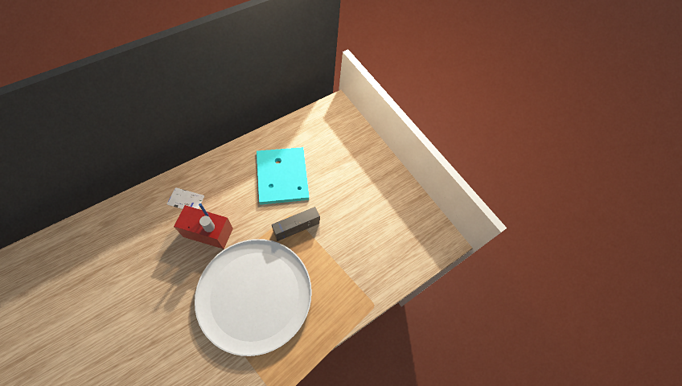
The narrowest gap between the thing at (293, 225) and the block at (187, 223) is 10.6 cm.
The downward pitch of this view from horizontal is 63 deg.
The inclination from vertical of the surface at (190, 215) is 90 deg.
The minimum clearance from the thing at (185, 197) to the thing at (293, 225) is 21.4 cm.
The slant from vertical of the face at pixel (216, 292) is 90 deg.
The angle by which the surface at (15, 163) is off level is 90 deg.
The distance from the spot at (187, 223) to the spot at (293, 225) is 25.6 cm.
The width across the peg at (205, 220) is 2.5 cm.
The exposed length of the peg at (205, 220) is 4.3 cm.
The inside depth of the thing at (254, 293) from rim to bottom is 1.7 cm.
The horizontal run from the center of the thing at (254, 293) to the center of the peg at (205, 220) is 18.7 cm.
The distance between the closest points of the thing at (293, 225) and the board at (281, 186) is 4.6 cm.
